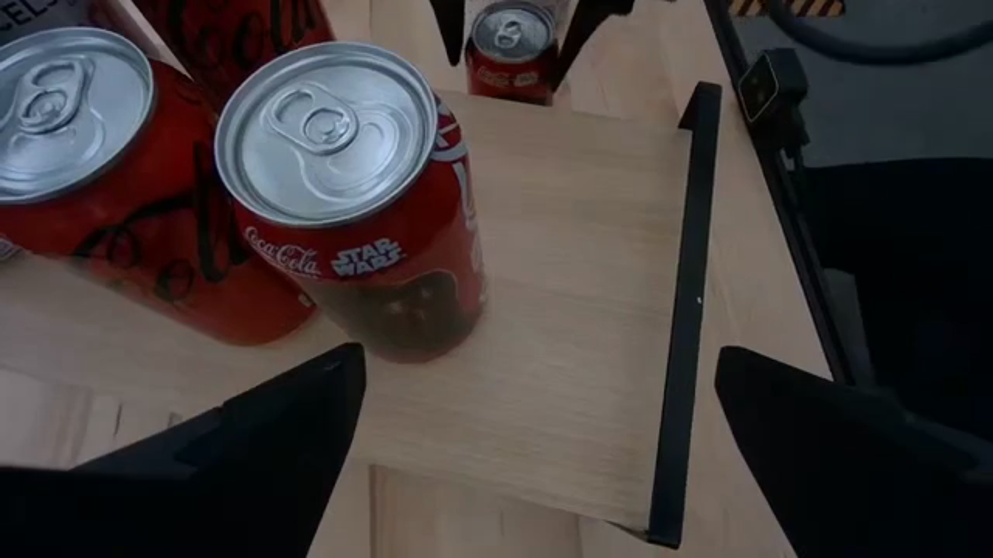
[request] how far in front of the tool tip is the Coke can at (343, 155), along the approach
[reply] 25 mm.
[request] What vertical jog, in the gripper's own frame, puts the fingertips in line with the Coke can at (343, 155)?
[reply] 43 mm up.
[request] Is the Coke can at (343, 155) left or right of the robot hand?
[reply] Left.
